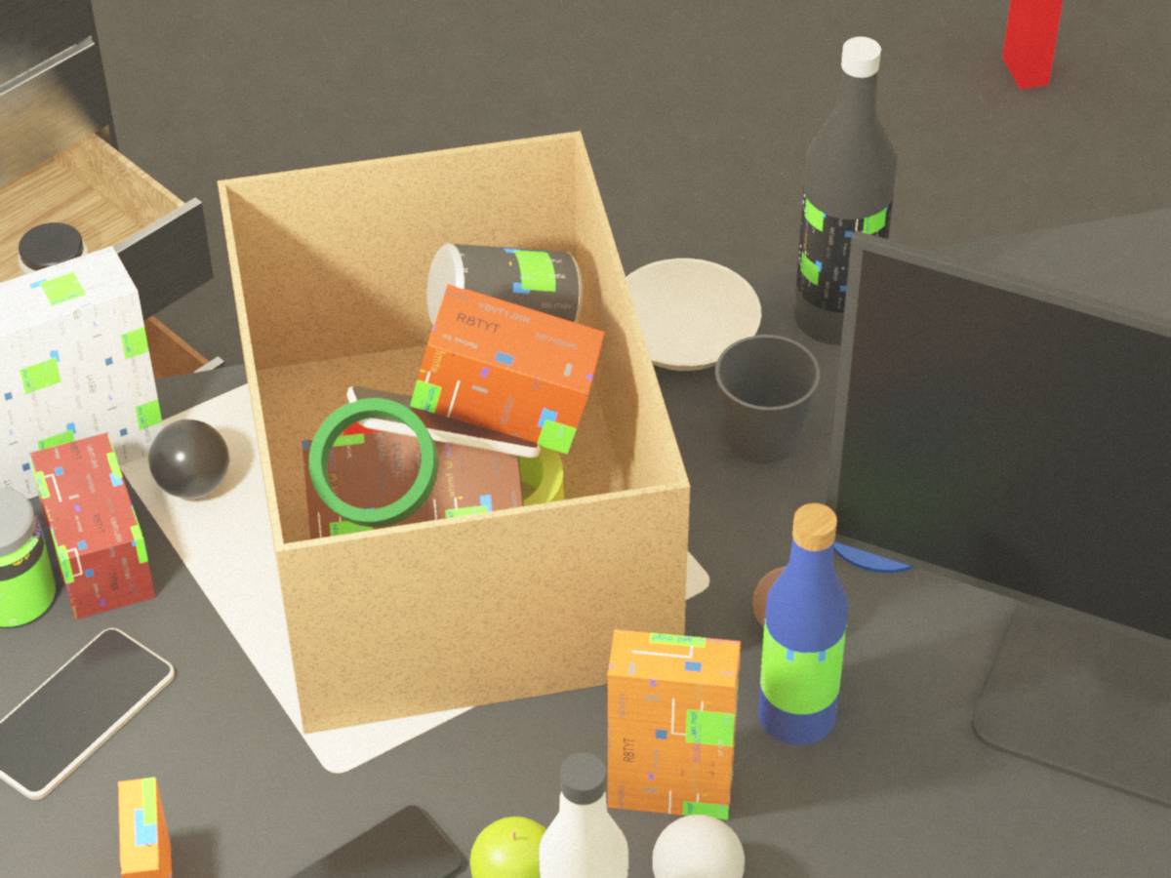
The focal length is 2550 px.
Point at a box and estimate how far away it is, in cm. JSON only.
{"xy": [92, 525], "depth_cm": 200.9}
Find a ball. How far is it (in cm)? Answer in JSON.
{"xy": [188, 458], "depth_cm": 207.9}
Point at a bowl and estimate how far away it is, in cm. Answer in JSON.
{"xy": [692, 311], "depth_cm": 226.9}
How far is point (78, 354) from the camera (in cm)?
204.3
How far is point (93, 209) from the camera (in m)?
3.203
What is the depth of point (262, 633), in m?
2.030
